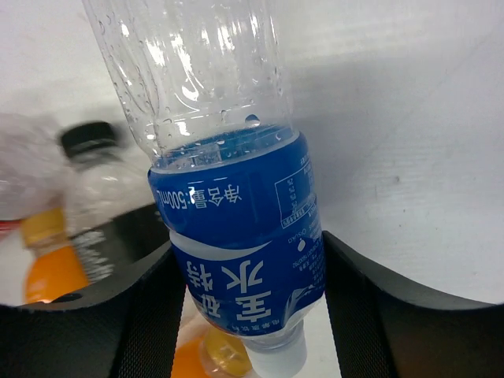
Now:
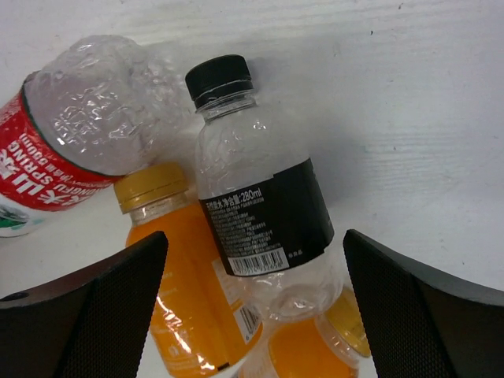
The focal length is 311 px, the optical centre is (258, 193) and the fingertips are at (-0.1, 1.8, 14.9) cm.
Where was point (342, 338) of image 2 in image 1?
[217, 365]
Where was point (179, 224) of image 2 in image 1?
[63, 257]
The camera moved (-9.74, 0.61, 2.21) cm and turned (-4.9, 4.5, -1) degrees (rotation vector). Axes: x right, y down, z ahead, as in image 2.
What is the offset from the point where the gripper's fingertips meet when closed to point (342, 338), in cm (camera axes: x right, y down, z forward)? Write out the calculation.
Same point in image 1: (217, 365)
Lens distortion: small
Corrected for the turn = (217, 365) rotated by (4.9, -4.5, 1) degrees = (191, 333)
Parallax in x = 191 - 342 = -151 px
Pixels from centre = 191 - 258 = -67 px
Depth = (focal length * move right - pixels from centre * move ahead) / parallax = (311 * (-9.74) - (-67) * 2.21) / (-151) = (-3029.14 - (-148.07)) / (-151) = -2881.07 / (-151) = 19.1 cm
Right of the camera = (x - centre x) * depth / focal length = (342 - 258) * 19.1 / 311 = 5.2 cm
Down from the camera = (y - centre y) * depth / focal length = (338 - 193) * 19.1 / 311 = 8.9 cm
Offset = (right, down, depth) - fingertips = (5.2, 8.9, 19.1) - (-0.1, 1.8, 14.9) = (5.3, 7.1, 4.2) cm
Would closing now pinch that exact spot? no
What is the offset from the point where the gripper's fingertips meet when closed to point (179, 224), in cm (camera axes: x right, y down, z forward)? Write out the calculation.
Same point in image 1: (63, 257)
Lens distortion: small
Corrected for the turn = (63, 257) rotated by (4.9, -4.5, 1) degrees = (29, 229)
Parallax in x = 29 - 179 = -150 px
Pixels from centre = 29 - 258 = -229 px
Depth = (focal length * move right - pixels from centre * move ahead) / parallax = (311 * (-9.74) - (-229) * 2.21) / (-150) = (-3029.14 - (-506.09)) / (-150) = -2523.05 / (-150) = 16.8 cm
Right of the camera = (x - centre x) * depth / focal length = (179 - 258) * 16.8 / 311 = -4.3 cm
Down from the camera = (y - centre y) * depth / focal length = (224 - 193) * 16.8 / 311 = 1.7 cm
Offset = (right, down, depth) - fingertips = (-4.3, 1.7, 16.8) - (-0.1, 1.8, 14.9) = (-4.2, -0.1, 1.9) cm
Would closing now pinch that exact spot? maybe
